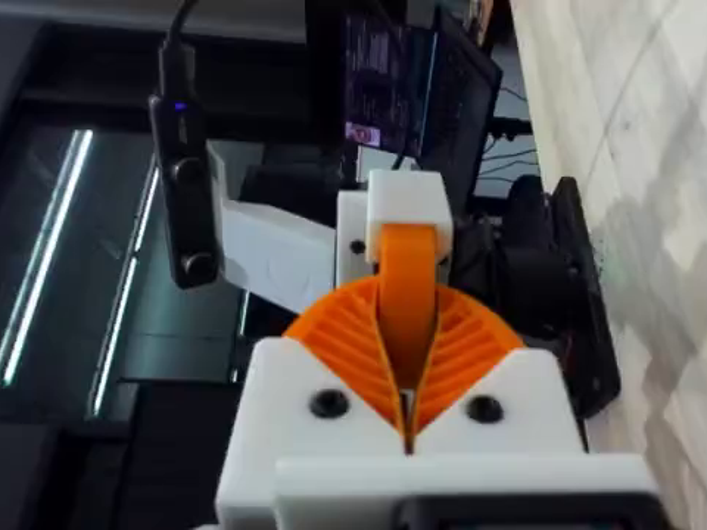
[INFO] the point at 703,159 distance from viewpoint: 1 foot
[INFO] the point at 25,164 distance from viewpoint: 11 feet
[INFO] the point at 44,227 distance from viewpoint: 10 feet
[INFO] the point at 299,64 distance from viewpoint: 11 feet
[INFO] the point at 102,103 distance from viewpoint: 11 feet
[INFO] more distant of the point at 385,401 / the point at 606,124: the point at 606,124
